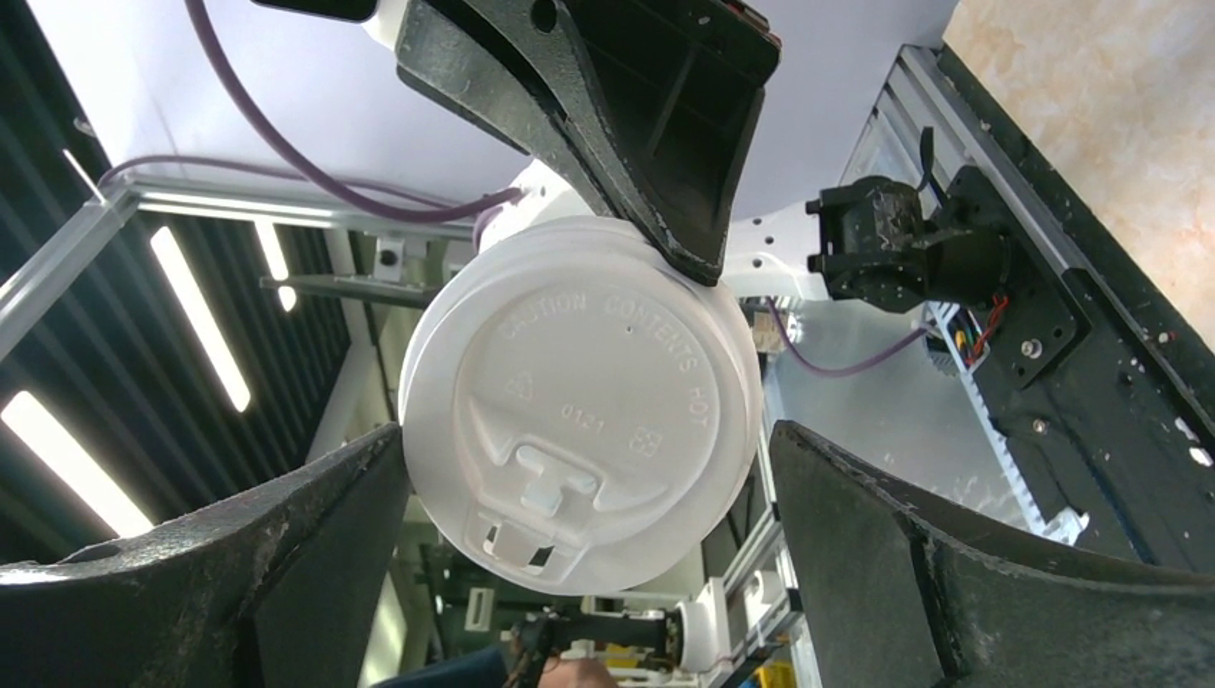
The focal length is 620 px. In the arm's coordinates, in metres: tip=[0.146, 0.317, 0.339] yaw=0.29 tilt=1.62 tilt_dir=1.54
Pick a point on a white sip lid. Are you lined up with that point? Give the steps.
White sip lid: pixel (583, 394)
Where the gripper would land if it went straight down: right of the image
Offset right in the image: about 0.016 m (measured parallel to the ground, though from here the point appears left of the landing spot)
Offset up in the image: about -0.008 m
Image right, in the arm's axes = (cos(yaw), sin(yaw)) = (cos(0.29), sin(0.29)) = (0.958, 0.286)
Image up, in the arm's axes = (-sin(yaw), cos(yaw)) = (-0.286, 0.958)
Move = offset right * image right + offset up * image up = 0.016 * (0.958, 0.286) + (-0.008) * (-0.286, 0.958) = (0.018, -0.003) m
Target = tip + move = (0.146, 0.317) + (0.018, -0.003) = (0.164, 0.314) m
Length of the move = sqrt(0.018^2 + (-0.003)^2) = 0.018 m
Lined up (within 0.02 m)? 0.018 < 0.02, so yes
